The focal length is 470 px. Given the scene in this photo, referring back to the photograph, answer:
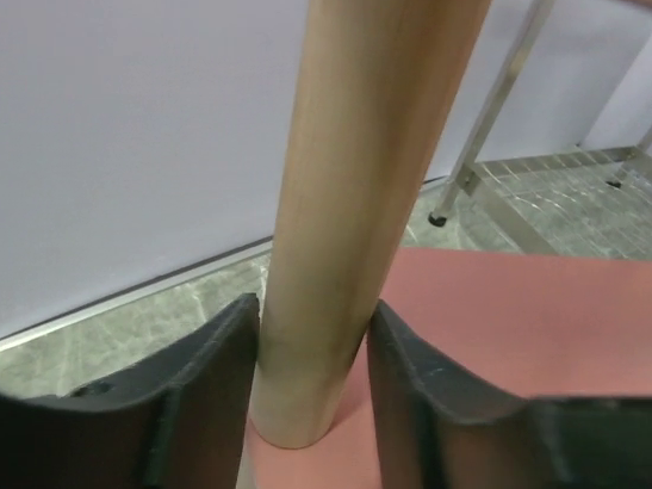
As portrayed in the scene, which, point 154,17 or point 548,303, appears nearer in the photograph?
point 548,303

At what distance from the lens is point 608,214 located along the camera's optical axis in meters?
0.703

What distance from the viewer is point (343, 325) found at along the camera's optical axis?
119 millimetres

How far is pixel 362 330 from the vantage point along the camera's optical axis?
5.02 inches

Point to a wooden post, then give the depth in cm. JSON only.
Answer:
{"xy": [346, 199], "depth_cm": 9.2}

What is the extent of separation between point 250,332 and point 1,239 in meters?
0.296

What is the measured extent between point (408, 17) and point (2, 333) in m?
0.425

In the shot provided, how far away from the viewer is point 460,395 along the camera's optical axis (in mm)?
72

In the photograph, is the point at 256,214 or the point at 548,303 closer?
the point at 548,303

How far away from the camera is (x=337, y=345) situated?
12.4 cm

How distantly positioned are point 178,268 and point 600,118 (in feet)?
2.612

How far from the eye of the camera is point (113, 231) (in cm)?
39.1

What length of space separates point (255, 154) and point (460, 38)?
376mm

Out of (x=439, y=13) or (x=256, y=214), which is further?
(x=256, y=214)

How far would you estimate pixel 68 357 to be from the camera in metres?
0.374

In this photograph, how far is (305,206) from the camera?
0.097 m

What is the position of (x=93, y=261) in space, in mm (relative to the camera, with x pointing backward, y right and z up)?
(-397, -198, -15)

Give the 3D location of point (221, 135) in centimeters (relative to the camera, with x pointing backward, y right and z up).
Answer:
(-39.5, -8.8, 9.2)
